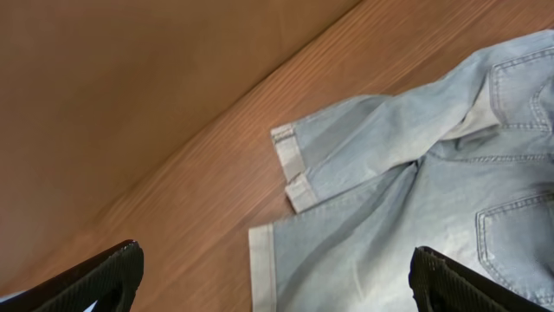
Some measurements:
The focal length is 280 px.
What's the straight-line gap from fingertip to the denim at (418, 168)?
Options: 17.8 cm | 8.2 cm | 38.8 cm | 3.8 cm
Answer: 38.8 cm
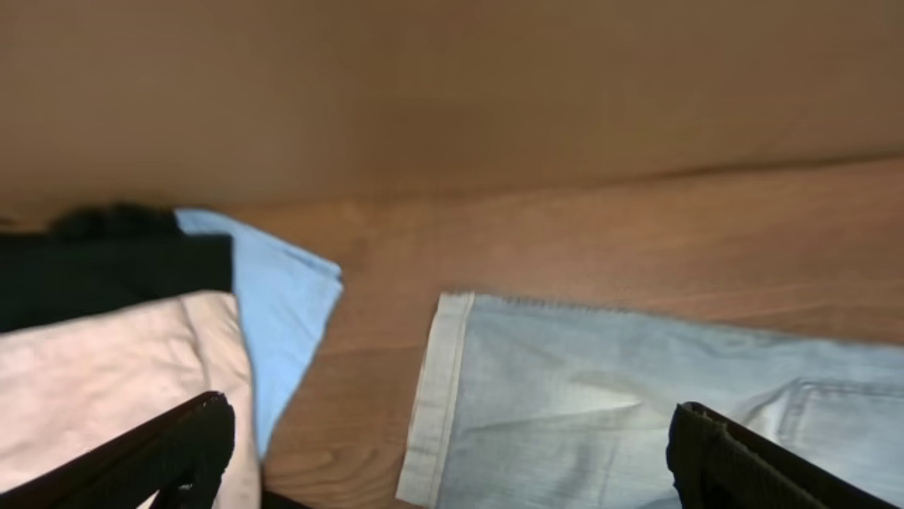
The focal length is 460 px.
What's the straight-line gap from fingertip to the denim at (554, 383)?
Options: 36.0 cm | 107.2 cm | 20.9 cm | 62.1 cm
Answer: 36.0 cm
